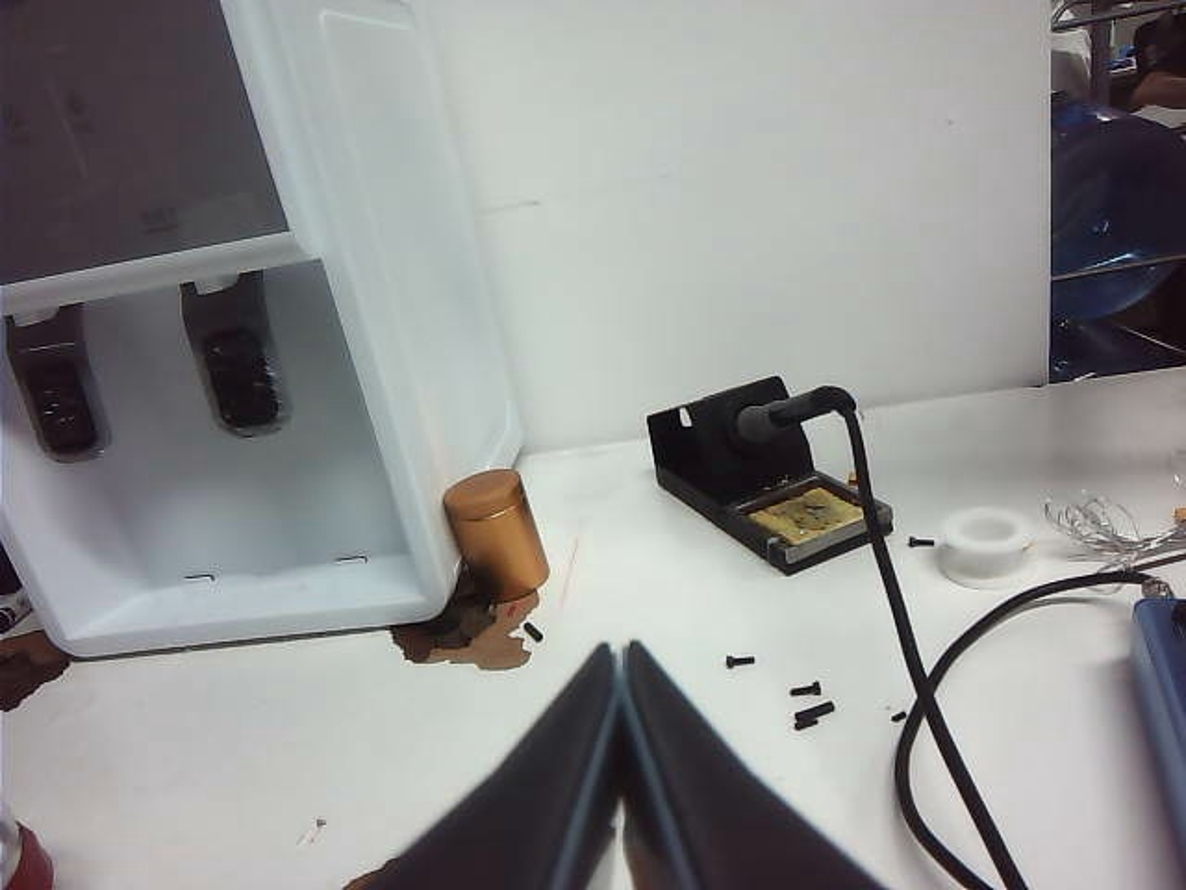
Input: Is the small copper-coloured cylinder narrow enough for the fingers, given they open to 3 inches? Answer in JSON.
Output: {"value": true}
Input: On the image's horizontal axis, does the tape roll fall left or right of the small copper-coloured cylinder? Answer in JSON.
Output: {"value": "right"}
